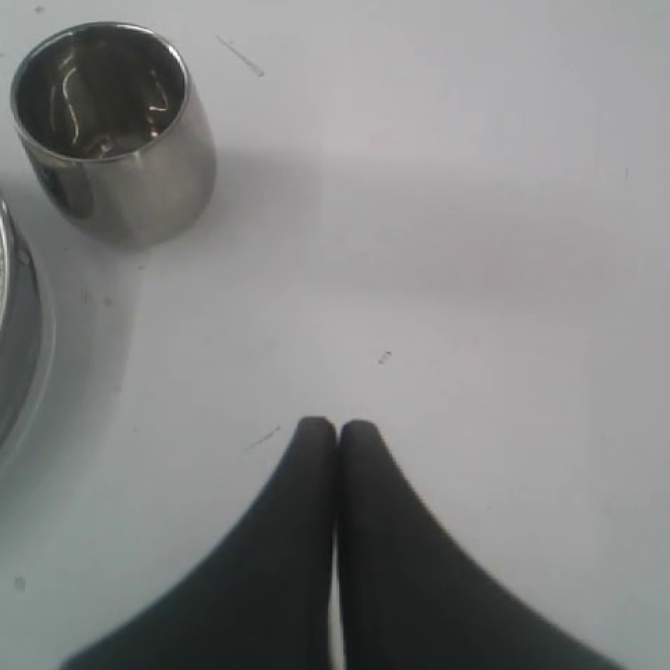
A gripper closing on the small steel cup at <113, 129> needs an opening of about 7.4 centimeters.
